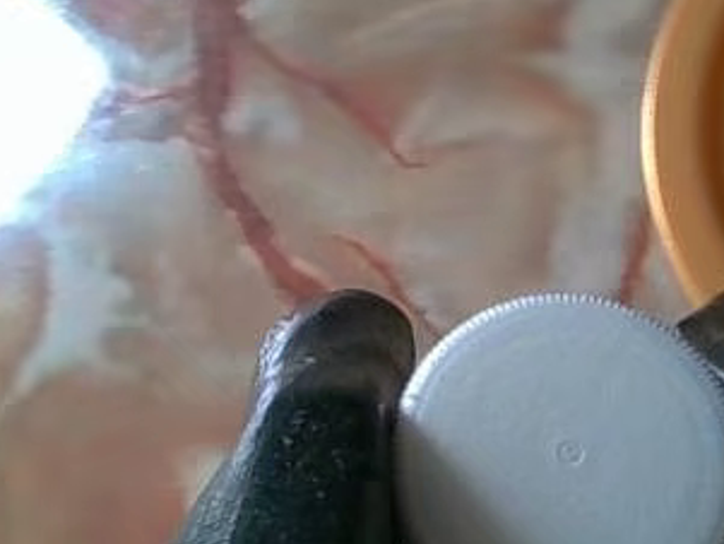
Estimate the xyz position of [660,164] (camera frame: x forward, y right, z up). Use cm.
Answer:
(16.0, 5.0, 1.8)

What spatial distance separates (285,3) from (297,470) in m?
0.239

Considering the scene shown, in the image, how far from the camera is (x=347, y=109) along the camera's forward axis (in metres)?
0.265

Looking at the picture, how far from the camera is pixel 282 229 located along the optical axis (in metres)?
0.259

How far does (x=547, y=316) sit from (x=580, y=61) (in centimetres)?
17.6

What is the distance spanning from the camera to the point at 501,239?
232 millimetres

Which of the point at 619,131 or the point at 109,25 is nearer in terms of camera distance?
the point at 619,131

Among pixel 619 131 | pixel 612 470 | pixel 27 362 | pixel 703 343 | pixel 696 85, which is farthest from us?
pixel 27 362

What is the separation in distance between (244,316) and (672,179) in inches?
5.03

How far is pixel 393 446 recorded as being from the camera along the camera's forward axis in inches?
3.07

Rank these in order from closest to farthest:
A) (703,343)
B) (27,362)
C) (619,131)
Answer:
1. (703,343)
2. (619,131)
3. (27,362)

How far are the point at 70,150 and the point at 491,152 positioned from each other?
13.0 centimetres

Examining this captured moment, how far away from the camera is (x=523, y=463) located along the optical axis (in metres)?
0.075

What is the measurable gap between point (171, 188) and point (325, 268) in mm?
56

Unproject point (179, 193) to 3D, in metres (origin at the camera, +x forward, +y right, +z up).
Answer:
(0.277, -0.049, 0.022)

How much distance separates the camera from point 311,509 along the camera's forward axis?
0.065 meters

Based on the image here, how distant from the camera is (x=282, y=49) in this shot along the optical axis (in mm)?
283

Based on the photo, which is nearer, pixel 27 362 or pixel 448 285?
pixel 448 285

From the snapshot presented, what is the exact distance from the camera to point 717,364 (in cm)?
8.7

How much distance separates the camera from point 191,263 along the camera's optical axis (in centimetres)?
26.6

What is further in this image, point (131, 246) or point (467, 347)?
point (131, 246)

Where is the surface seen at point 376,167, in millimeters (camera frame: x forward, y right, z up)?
(255, 4, 27)
